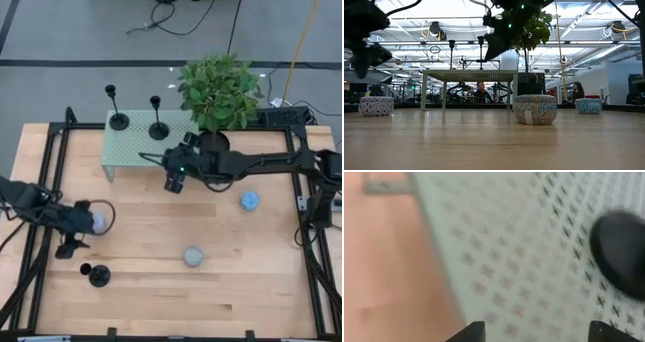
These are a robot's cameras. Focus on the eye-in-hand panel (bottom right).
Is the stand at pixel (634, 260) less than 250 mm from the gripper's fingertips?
yes

